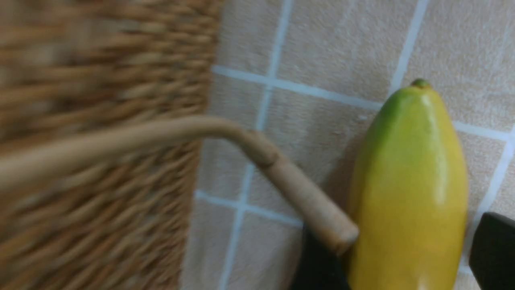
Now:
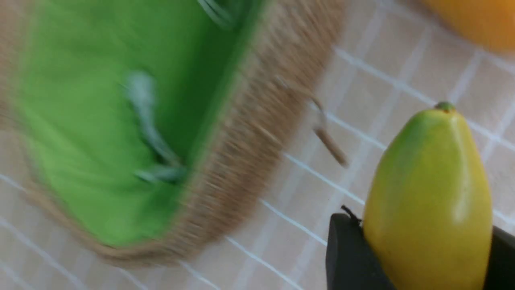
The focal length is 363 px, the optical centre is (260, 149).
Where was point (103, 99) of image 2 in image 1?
out of view
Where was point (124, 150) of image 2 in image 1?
out of view
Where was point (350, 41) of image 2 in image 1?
out of view
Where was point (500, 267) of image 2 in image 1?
on the gripper
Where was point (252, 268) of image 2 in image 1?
out of view
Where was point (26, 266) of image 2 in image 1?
out of view
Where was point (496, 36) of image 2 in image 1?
out of view
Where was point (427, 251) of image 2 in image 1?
moved
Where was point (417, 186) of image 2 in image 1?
moved
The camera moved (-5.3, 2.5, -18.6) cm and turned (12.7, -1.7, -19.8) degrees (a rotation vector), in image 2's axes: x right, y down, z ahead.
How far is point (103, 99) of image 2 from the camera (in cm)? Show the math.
Match in image 1: out of view, so can't triangulate
Depth: about 29.1 cm
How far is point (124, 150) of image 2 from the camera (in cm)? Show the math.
Match in image 1: out of view, so can't triangulate
Depth: about 29.9 cm
